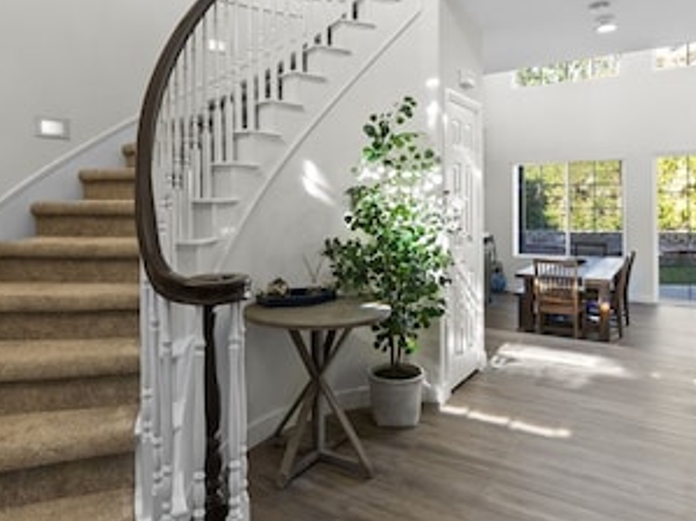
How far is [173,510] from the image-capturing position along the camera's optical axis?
1.46 meters

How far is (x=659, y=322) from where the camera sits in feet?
21.0

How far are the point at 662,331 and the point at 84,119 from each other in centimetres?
580

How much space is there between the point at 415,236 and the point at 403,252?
0.40 ft

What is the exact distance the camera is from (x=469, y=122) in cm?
412

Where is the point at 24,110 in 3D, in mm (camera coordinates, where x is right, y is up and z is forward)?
(-1780, 837, 2789)

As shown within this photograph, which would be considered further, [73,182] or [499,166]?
[499,166]

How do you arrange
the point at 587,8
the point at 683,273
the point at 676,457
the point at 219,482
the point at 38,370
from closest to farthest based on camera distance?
the point at 219,482, the point at 38,370, the point at 676,457, the point at 587,8, the point at 683,273

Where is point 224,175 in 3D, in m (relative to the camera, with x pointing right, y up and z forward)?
(-0.68, 0.48, 2.86)

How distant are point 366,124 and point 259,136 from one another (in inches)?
31.7

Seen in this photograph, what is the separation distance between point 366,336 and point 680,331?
397cm

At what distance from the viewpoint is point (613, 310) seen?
585 centimetres

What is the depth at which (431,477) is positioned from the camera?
2748mm

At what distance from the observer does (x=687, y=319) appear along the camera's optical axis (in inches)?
256

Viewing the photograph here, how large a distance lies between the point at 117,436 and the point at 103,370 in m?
0.29

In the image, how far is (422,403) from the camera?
3.71 m

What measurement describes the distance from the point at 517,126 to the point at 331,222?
6.10 metres

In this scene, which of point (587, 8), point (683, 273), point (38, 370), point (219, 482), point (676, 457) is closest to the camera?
point (219, 482)

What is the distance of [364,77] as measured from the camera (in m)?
3.51

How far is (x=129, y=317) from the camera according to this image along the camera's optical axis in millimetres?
2249

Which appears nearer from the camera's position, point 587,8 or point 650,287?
point 587,8

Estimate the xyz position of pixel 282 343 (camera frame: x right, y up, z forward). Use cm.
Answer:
(-40, -46, 322)
